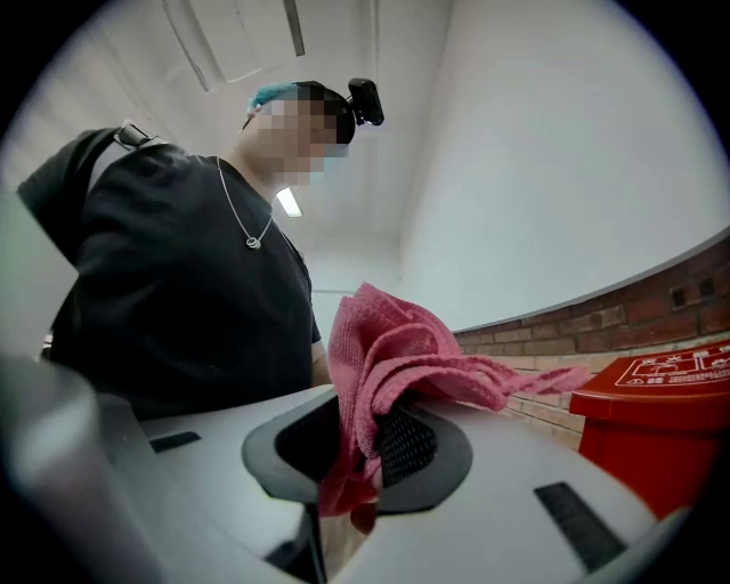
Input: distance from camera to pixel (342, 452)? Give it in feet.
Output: 0.3
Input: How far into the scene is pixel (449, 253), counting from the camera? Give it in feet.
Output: 3.3
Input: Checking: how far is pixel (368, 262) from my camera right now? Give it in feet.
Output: 9.1
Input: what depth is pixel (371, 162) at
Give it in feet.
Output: 6.0
